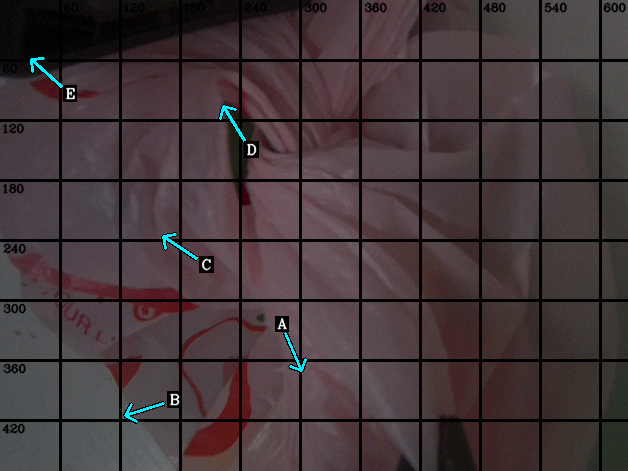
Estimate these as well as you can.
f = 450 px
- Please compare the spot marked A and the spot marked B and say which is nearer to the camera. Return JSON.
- {"value": "spot marked A"}
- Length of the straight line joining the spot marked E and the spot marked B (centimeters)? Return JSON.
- {"value_cm": 17.7}
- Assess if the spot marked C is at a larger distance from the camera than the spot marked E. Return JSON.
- {"value": true}
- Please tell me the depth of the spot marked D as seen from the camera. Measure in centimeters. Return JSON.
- {"value_cm": 12.0}
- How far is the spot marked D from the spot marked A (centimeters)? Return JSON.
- {"value_cm": 6.3}
